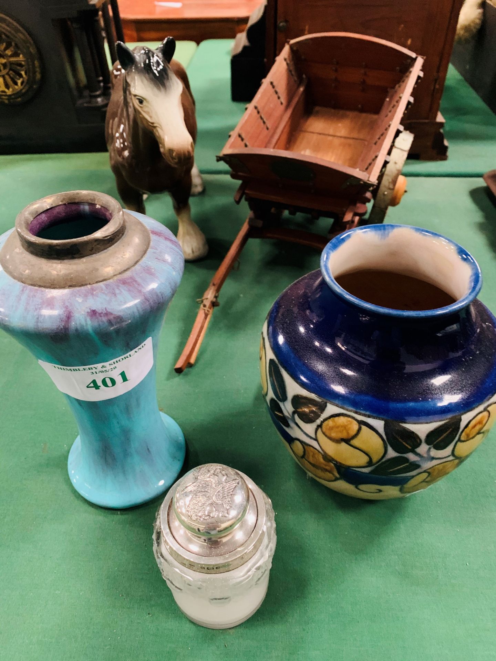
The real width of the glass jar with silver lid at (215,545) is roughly 3 inches.
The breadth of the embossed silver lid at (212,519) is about 2 inches.
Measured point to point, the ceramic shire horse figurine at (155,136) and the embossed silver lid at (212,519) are 12 inches apart.
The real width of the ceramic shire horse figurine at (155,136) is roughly 3 inches.
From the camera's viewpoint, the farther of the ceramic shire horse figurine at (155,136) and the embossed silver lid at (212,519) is the ceramic shire horse figurine.
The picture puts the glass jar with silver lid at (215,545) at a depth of 14 inches.
